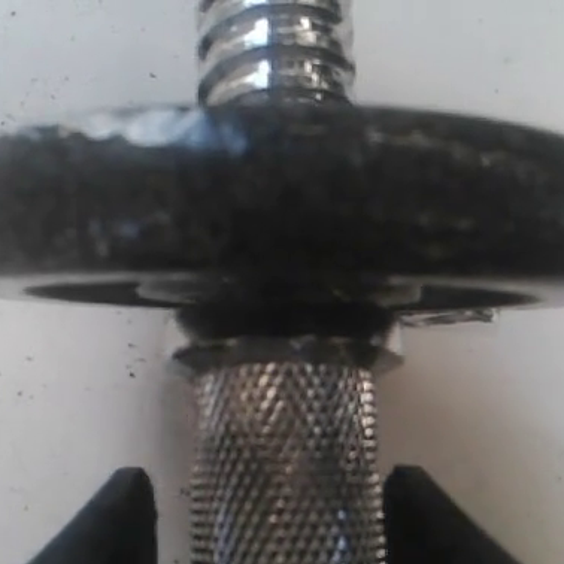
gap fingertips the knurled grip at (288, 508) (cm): 4
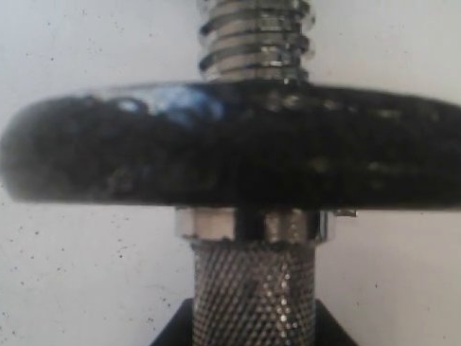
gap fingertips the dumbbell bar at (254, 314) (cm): 4
